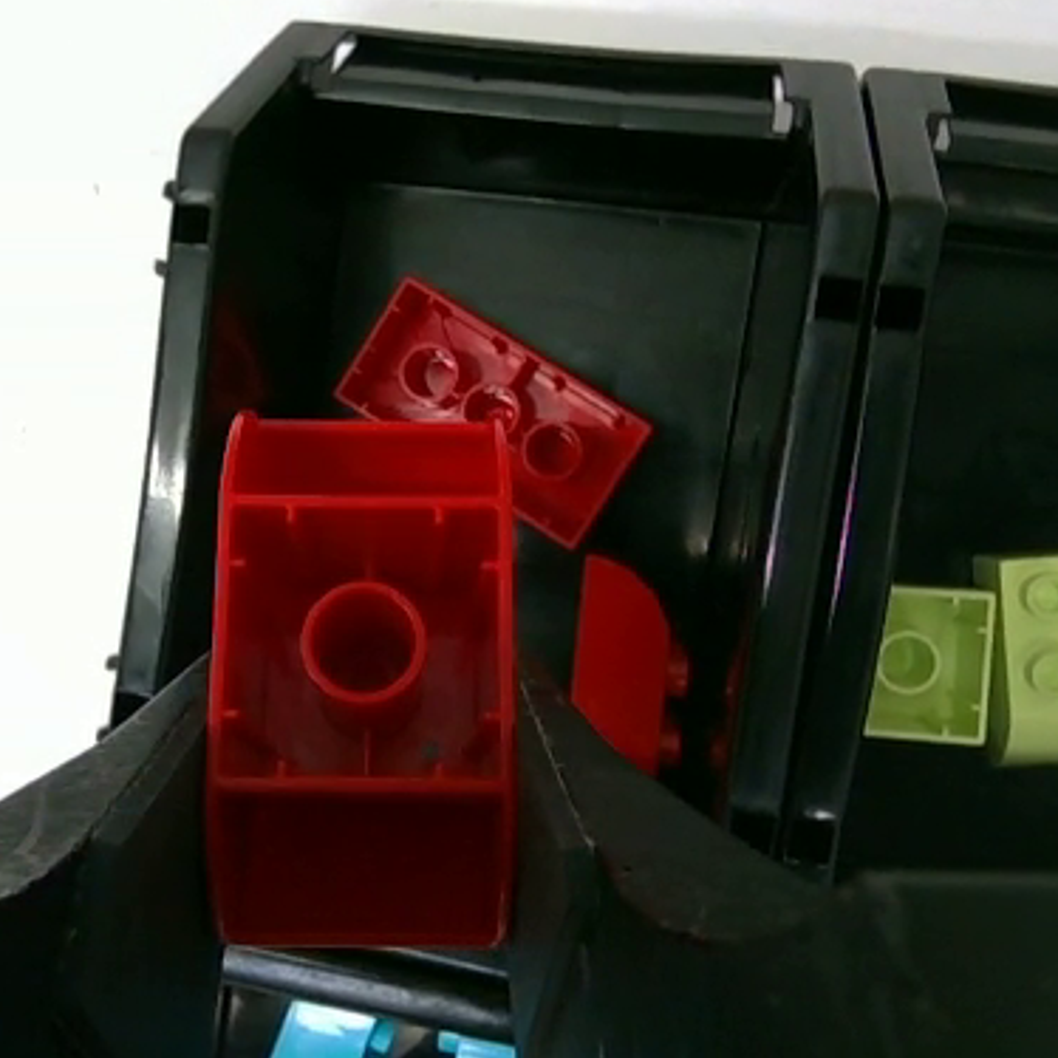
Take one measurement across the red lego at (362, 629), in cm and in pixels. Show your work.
Physical span ≈ 5.8 cm
Endpoints: (358, 942), (366, 421)
Span in the image = √((366 − 358)² + (942 − 421)²) = 521 px
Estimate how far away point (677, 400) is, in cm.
25.9
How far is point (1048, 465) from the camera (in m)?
0.246
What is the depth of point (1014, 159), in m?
0.208
